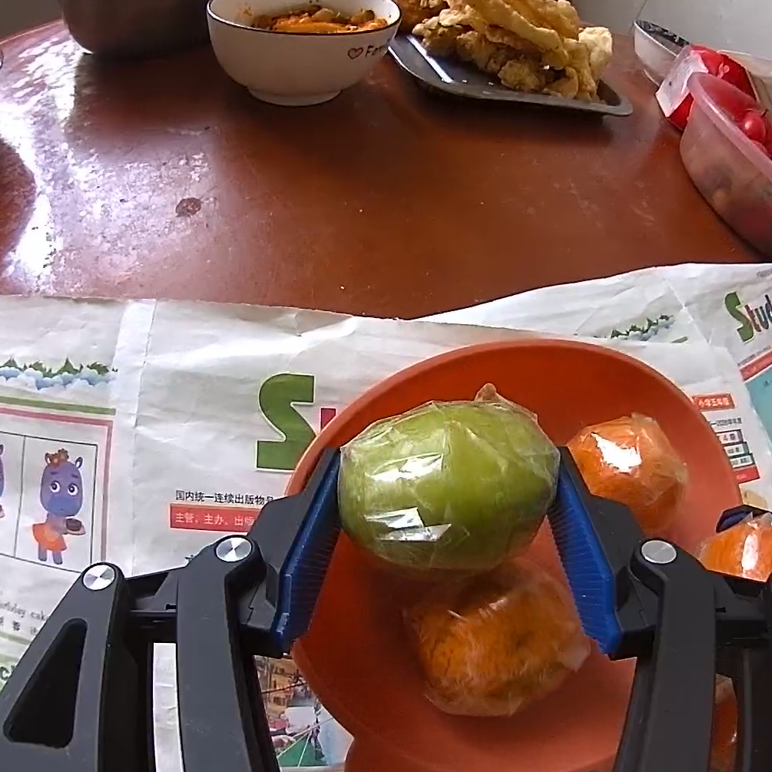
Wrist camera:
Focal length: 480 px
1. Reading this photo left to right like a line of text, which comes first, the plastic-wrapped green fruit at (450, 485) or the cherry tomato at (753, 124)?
the plastic-wrapped green fruit
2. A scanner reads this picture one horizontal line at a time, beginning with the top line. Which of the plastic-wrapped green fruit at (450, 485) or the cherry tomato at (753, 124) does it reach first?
the cherry tomato
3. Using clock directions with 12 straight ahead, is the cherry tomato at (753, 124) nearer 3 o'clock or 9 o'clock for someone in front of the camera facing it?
9 o'clock
